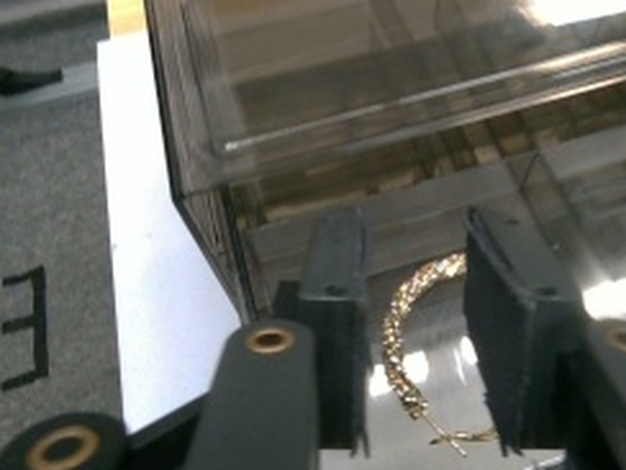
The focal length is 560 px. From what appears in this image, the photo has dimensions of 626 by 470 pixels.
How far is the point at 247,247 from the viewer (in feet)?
0.45

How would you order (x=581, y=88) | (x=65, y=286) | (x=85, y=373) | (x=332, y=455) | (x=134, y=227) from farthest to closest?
(x=65, y=286) → (x=85, y=373) → (x=134, y=227) → (x=332, y=455) → (x=581, y=88)

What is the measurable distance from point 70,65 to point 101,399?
73.1cm

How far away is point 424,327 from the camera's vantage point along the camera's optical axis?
20.3cm

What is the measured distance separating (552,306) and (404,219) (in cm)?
8.1

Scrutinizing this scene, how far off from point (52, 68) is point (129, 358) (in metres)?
1.18

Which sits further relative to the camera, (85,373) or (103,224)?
(103,224)

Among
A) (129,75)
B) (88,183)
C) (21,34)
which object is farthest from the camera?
(21,34)

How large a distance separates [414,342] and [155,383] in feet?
0.31

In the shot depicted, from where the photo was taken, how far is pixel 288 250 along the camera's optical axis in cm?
13.9

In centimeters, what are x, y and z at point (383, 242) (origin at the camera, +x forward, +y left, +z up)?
(15.9, -2.1, -0.2)

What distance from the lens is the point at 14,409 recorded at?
870mm

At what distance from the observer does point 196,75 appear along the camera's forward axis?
0.438ft

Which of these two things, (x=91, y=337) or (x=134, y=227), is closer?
(x=134, y=227)

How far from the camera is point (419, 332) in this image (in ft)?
0.66

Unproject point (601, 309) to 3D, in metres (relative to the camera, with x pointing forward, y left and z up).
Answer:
(0.198, -0.107, -0.028)

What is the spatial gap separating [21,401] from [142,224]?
777 mm

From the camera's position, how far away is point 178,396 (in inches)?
7.86

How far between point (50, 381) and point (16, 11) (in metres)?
0.91

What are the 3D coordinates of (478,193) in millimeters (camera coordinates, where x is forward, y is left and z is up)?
(151, -46, 11)

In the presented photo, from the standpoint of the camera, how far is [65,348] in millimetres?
907

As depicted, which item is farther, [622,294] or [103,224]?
[103,224]

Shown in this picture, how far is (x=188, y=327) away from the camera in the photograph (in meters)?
0.21
